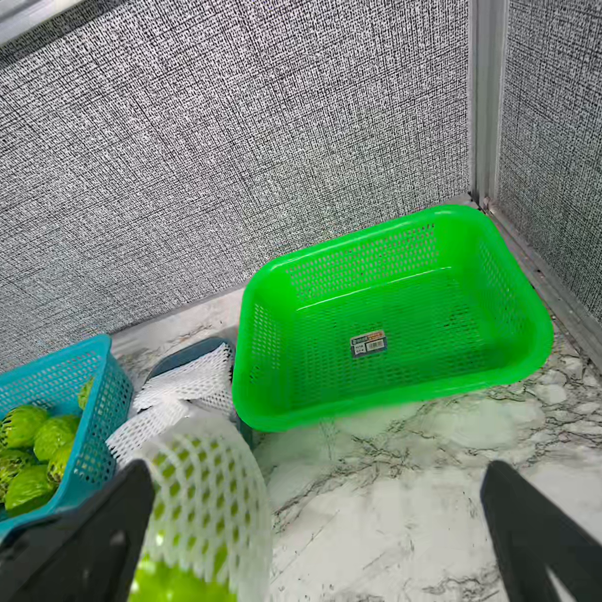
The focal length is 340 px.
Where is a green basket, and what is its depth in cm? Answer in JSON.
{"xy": [403, 312], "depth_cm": 53.6}
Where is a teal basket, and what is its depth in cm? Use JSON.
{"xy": [45, 383], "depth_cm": 61.2}
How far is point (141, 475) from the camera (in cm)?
9.1
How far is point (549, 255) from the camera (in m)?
0.52
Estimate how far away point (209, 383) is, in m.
0.47
